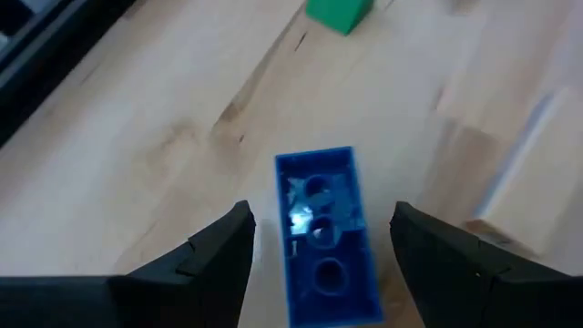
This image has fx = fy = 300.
Work out how much the end effector should move sideways and vertically to point at the blue brick at (324, 231). Answer in mm.

Right by 1 millimetre, down by 6 millimetres.

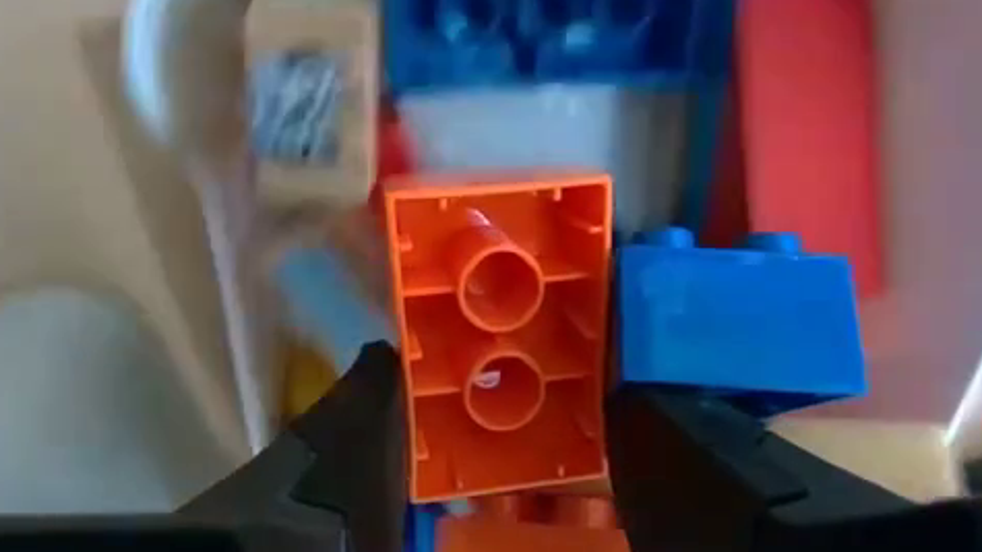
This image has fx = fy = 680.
Work out how much the end effector should move sideways and vertically to point at the oblong orange brick at (501, 338). Answer in mm.

Left by 2 millimetres, up by 9 millimetres.

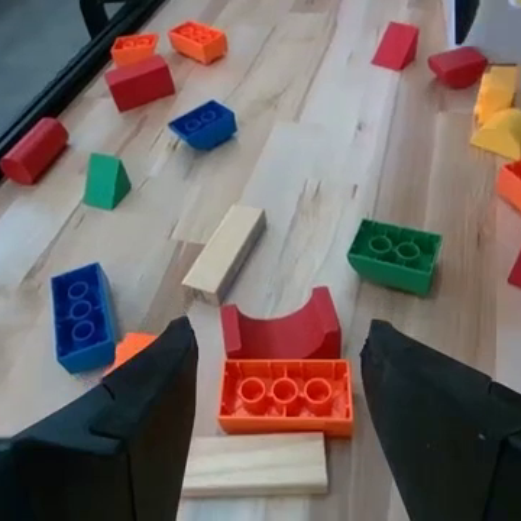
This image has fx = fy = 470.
Work out how much the end effector should move sideways and vertically to point at the tan block at (252, 463). Answer in mm.

Left by 2 millimetres, down by 104 millimetres.

